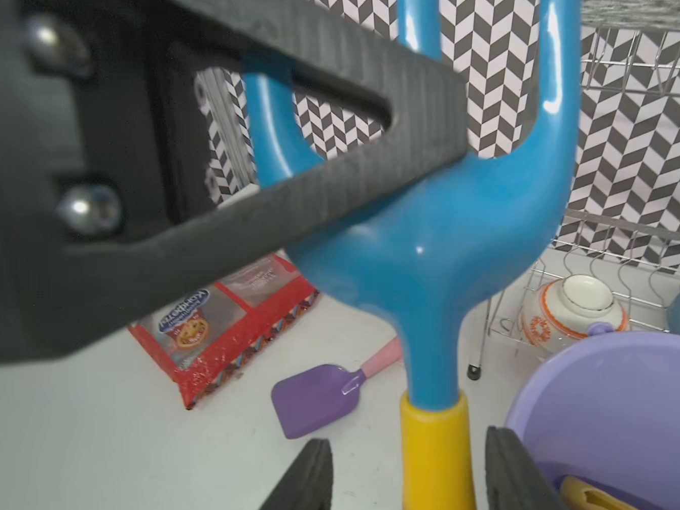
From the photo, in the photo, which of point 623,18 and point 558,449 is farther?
point 558,449

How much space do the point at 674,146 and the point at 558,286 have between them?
264 mm

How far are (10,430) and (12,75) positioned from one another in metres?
0.53

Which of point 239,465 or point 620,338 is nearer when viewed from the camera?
point 620,338

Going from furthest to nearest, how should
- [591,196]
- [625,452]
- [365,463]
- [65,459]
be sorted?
[591,196], [65,459], [365,463], [625,452]

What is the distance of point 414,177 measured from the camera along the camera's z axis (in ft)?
0.20

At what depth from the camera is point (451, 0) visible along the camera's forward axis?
0.43m

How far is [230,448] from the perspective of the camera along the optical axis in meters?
0.37

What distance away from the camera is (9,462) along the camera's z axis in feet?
1.31

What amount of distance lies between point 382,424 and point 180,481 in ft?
0.66

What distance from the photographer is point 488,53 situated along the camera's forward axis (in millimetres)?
438

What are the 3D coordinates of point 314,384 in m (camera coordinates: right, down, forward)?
(-0.025, 0.140, 0.401)

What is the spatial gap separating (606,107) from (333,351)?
0.46 metres

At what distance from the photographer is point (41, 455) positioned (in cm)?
40.0

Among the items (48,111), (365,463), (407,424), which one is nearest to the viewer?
(48,111)

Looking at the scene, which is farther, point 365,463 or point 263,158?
point 365,463

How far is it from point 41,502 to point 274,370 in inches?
8.99

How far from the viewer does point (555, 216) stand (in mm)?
68

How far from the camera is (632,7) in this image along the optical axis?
0.15 metres

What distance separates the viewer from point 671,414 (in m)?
0.19

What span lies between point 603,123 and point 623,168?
6.8 centimetres

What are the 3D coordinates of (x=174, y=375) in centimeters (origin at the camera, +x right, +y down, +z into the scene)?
(-18.3, 12.8, 41.4)

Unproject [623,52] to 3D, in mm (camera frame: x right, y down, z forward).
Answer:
(341, -228, 363)
